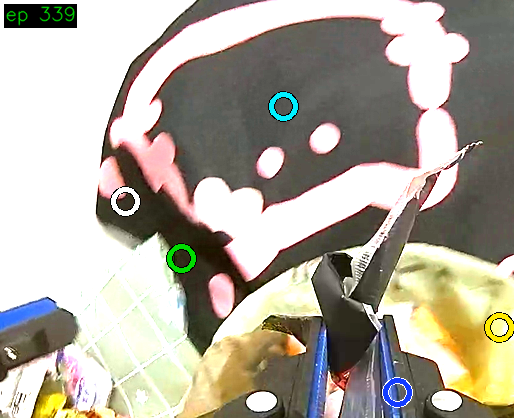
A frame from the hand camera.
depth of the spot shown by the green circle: 38 cm
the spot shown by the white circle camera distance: 38 cm
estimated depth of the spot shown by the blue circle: 8 cm
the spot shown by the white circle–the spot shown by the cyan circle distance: 20 cm
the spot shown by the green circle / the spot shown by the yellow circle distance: 30 cm
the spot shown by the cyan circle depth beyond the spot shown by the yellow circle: 12 cm
